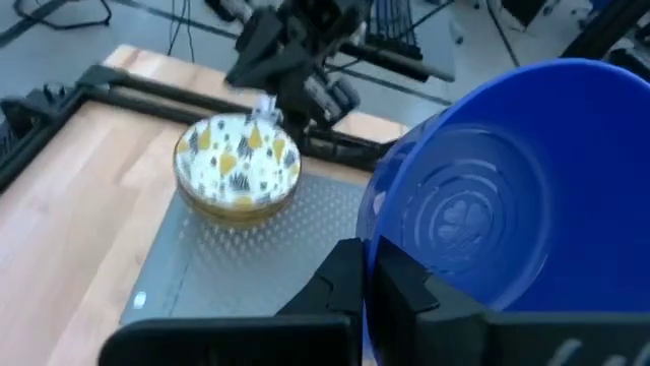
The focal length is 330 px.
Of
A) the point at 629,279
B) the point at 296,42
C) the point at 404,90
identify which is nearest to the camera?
the point at 629,279

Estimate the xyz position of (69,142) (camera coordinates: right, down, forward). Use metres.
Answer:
(-0.407, -0.069, 0.513)

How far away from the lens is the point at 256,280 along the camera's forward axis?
12.97 inches

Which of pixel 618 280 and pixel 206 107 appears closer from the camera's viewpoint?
pixel 618 280

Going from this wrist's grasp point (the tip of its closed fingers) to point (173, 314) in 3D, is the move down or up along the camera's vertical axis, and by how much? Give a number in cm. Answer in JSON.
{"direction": "down", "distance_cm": 9.5}

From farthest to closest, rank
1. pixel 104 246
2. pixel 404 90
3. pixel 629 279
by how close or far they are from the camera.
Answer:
1. pixel 404 90
2. pixel 104 246
3. pixel 629 279

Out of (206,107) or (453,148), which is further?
(206,107)

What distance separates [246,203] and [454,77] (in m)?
0.745

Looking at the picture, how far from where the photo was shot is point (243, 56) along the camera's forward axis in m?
0.302

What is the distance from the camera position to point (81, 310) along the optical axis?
15.23 inches

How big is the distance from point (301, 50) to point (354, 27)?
0.199 ft

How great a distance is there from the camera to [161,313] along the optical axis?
288 millimetres

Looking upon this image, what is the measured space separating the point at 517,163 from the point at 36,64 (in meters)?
2.321

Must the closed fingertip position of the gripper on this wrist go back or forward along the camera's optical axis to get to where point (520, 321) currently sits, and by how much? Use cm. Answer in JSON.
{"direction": "back", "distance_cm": 7.4}

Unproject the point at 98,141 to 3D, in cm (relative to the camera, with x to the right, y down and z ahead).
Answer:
(-37.3, -7.2, 52.9)

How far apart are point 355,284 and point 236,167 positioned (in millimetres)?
294

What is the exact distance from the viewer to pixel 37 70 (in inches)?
66.07

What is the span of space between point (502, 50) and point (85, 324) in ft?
12.914

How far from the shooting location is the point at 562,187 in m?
0.141

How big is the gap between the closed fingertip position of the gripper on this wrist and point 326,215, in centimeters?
29.0

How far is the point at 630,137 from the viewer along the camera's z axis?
0.397ft

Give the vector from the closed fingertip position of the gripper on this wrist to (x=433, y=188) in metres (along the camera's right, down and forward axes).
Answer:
(0.033, -0.018, 0.025)

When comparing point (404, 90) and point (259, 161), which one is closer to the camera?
point (259, 161)

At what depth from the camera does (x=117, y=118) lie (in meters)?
0.568

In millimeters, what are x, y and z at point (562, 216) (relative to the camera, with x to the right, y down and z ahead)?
(104, 13, 144)

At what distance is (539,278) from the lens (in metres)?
0.147

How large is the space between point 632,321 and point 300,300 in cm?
4.9
